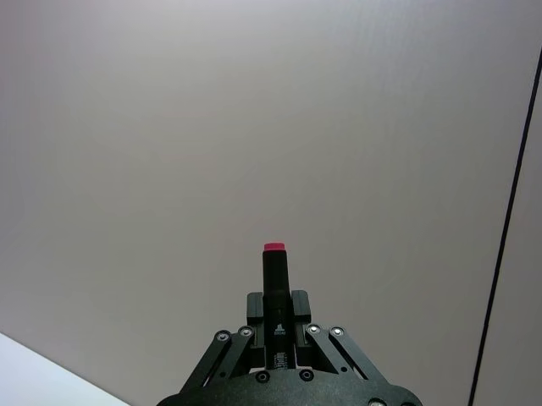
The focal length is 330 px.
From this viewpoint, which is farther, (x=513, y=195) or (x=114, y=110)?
(x=114, y=110)

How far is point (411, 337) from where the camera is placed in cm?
35.2

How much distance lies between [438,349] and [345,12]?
0.411 metres

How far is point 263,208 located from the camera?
43.2cm

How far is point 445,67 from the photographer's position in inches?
14.73

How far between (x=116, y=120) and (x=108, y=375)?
15.35 inches

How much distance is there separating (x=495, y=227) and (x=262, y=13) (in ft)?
1.320

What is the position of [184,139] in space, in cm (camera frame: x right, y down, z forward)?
(-12.3, -9.5, 49.0)

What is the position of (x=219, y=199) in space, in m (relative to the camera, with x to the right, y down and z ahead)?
(-0.066, -0.006, 0.457)

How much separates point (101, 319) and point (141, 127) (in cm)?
30.0

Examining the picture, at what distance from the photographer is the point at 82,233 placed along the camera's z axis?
1.754 feet

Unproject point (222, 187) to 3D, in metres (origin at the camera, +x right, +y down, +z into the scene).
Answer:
(-0.063, -0.022, 0.458)

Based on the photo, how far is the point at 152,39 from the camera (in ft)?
1.746

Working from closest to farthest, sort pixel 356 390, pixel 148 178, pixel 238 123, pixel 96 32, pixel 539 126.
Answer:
pixel 356 390 < pixel 539 126 < pixel 238 123 < pixel 148 178 < pixel 96 32

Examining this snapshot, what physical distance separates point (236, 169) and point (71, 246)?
0.313 m

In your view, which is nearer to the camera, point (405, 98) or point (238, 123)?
point (405, 98)

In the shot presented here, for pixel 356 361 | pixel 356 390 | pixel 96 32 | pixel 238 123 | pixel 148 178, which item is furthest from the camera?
pixel 96 32

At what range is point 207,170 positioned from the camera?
18.51 inches

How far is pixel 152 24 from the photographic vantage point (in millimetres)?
534

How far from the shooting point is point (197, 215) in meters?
0.466

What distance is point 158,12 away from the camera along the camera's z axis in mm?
533

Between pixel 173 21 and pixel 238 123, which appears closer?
pixel 238 123

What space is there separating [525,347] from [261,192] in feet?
1.049
